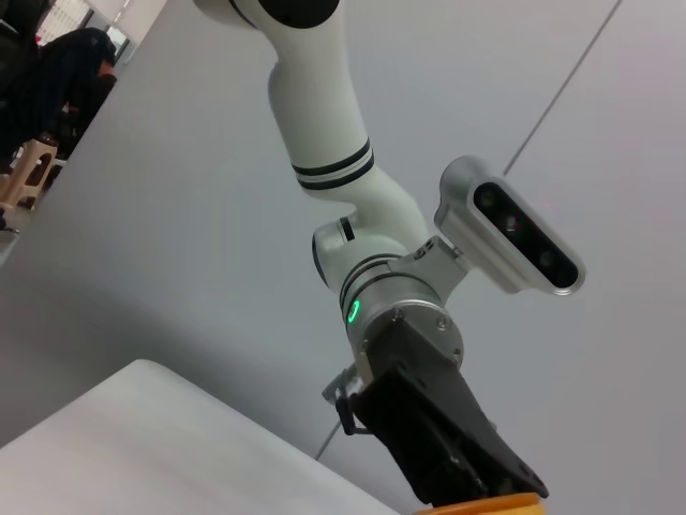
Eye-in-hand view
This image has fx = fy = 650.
> What distance separates point (62, 54) from the camera in cm? Roughly is fine. Digits only.
345
> What's the as-the-crow-flies distance from point (551, 61) to point (119, 429) in cm? Roughly is fine. Digits only.
59
> How far would I have to move to get from point (632, 218) to point (502, 62) in a straight line in cm? Roughly is fine. Digits only.
23
> Looking at this photo, what's the depth of point (551, 61) in cm? Roughly is fine. Digits only.
74
